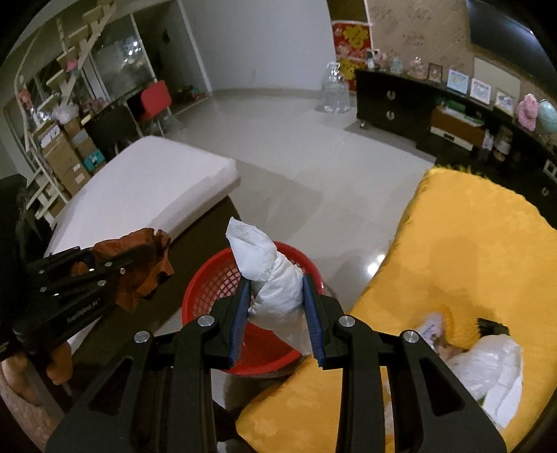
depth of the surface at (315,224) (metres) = 0.871
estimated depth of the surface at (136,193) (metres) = 0.507
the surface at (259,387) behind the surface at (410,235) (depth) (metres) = 0.184
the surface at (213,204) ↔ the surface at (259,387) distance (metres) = 0.532
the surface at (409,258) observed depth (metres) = 0.285
